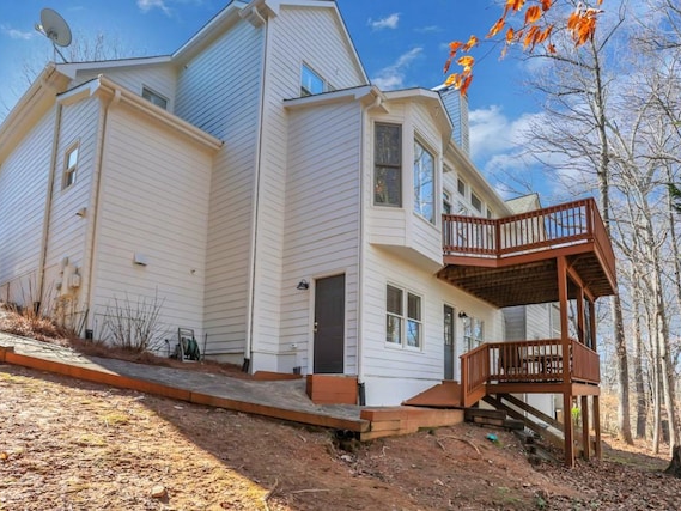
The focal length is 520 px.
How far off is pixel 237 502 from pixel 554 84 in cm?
1959

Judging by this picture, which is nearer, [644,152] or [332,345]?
[332,345]

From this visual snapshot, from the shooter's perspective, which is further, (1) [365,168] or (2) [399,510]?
(1) [365,168]

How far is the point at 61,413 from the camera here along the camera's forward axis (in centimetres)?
438

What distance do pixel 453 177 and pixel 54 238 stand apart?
10.1m

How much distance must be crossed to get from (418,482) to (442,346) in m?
7.13

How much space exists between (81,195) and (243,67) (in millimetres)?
4514

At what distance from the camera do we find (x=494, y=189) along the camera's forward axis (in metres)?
17.4

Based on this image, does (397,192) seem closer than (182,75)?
Yes

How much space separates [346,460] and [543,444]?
20.8ft

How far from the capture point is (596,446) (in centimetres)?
1206

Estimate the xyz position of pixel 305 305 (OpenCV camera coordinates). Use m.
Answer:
(-0.67, 0.97, 10.07)

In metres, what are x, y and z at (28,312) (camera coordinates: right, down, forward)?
(-5.15, 0.95, 8.67)

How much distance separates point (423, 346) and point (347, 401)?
3296mm

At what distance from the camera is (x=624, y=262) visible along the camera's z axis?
2240 cm

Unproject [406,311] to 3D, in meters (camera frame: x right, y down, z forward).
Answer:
(1.38, 1.17, 10.81)

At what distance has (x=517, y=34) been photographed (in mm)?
3923

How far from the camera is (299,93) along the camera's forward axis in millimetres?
12068

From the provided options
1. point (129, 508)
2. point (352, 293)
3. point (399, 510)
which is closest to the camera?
point (129, 508)

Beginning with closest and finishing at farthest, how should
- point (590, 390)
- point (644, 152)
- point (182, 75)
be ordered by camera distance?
point (590, 390) < point (182, 75) < point (644, 152)

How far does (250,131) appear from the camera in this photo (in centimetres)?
1096

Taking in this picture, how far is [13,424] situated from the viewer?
3908 mm

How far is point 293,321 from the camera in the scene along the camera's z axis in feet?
33.5
